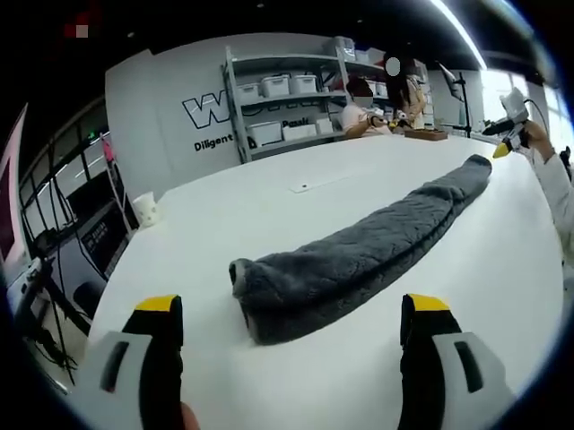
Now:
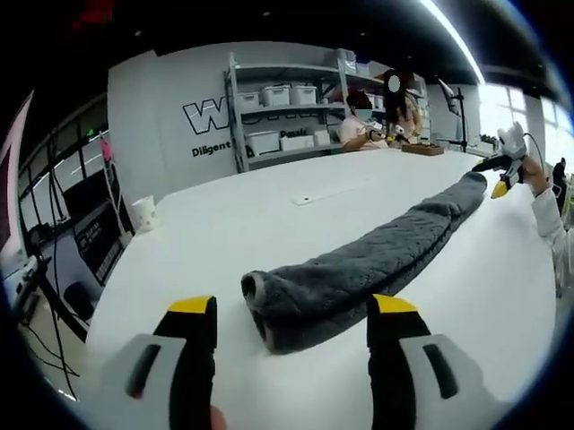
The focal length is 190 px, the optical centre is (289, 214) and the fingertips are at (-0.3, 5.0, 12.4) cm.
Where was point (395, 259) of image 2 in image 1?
[390, 245]
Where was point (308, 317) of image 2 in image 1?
[291, 307]
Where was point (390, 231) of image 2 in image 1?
[387, 216]
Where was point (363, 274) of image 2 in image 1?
[353, 261]
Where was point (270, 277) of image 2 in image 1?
[252, 265]
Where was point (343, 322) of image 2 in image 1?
[332, 312]
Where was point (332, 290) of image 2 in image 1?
[317, 279]
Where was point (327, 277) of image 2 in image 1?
[311, 264]
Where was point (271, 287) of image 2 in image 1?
[251, 274]
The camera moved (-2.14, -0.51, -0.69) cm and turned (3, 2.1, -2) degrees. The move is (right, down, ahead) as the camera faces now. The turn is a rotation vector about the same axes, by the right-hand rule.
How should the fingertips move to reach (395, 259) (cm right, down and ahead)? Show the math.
In image 1: (390, 245)
Lens distortion: too large to triangulate
Depth ≈ 18.2 cm
Right of the camera ≈ 11.7 cm
Down from the camera ≈ 5.0 cm
From the fingertips = (right, down, depth) − fingertips = (11.7, 5.0, 18.2) − (-0.3, 5.0, 12.4) = (12.0, 0.0, 5.8) cm
Between the fingers? no
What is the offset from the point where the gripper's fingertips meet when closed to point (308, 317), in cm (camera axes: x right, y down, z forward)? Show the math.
In image 1: (291, 307)
Lens distortion: significant, but it mostly cancels in the depth
Corrected for the turn = (291, 307) rotated by (-3, -2.1, 2) degrees = (280, 320)
Shift in x = 280 − 308 = -28 px
Pixels from centre = 280 − 289 = -9 px
Depth = (focal length × move right − pixels from centre × move ahead) / shift = (190 × (-2.14) − (-9) × (-0.69)) / (-28) = (-406.6 − 6.21) / (-28) = -412.81 / (-28) = 14.7 cm
Right of the camera ≈ 1.6 cm
Down from the camera ≈ 8.9 cm
From the fingertips = (right, down, depth) − fingertips = (1.6, 8.9, 14.7) − (-0.3, 5.0, 12.4) = (1.9, 3.9, 2.3) cm
Between the fingers? no
